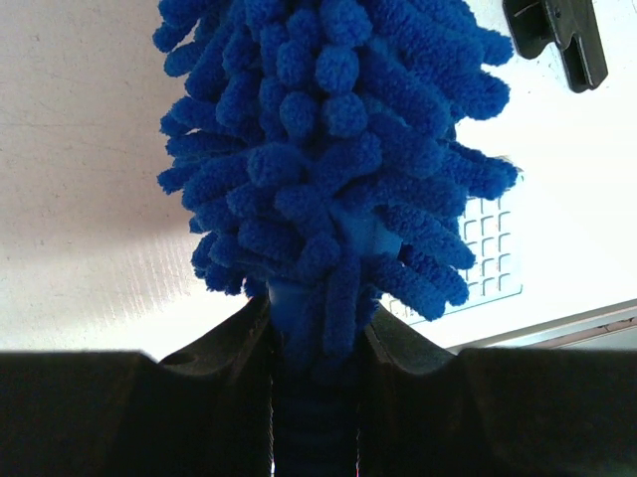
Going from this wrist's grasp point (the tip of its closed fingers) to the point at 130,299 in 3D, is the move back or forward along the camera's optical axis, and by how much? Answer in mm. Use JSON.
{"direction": "forward", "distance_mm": 53}

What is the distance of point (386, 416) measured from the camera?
67 millimetres

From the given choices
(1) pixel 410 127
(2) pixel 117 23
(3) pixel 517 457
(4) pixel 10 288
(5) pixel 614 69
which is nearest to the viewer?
(3) pixel 517 457

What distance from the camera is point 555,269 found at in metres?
0.257

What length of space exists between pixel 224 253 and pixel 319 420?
0.048 meters

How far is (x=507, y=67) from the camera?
20.6 cm

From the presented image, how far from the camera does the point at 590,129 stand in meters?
0.229

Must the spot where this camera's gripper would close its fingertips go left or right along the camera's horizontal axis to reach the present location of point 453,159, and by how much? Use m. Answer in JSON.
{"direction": "right", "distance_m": 0.031}

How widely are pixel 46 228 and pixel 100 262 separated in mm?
28

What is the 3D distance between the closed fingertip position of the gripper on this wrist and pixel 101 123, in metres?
0.121

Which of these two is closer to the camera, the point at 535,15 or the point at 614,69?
the point at 535,15

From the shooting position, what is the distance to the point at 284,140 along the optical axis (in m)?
0.085

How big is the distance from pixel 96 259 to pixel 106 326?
38 millimetres

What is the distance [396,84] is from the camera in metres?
0.078

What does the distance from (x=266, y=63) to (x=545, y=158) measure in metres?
0.207

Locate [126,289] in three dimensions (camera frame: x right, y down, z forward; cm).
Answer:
(-9.9, 2.7, 20.1)

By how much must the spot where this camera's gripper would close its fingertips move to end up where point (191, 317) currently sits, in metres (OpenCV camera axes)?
(-0.068, 0.025, 0.063)

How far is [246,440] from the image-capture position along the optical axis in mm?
68

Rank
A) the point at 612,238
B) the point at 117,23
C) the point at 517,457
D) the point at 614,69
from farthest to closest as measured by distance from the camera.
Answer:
1. the point at 612,238
2. the point at 614,69
3. the point at 117,23
4. the point at 517,457

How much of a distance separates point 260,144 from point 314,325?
4.4 centimetres

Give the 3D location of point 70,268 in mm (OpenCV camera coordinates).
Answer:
(-123, 15, 191)

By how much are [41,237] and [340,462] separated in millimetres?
171

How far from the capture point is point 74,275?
193mm

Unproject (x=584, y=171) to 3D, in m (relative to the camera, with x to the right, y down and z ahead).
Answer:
(0.163, -0.041, 0.237)

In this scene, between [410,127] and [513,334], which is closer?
[410,127]

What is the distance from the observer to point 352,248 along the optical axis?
0.290 ft

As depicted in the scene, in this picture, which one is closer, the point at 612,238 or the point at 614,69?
the point at 614,69
